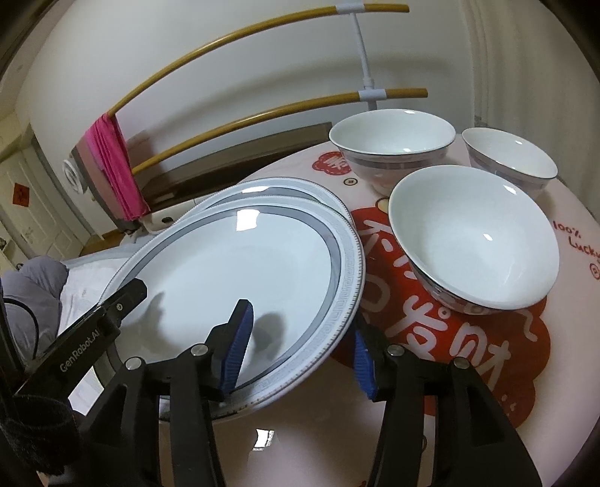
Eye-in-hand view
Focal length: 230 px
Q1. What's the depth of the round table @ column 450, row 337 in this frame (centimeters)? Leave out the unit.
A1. 11.8

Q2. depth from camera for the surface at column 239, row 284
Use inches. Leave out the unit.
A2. 6.6

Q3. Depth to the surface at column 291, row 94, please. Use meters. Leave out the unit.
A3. 1.157

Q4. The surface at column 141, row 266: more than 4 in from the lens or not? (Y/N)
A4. Y

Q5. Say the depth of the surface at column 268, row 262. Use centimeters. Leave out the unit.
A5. 17.0

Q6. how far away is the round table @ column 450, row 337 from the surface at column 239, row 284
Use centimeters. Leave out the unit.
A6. 15.4

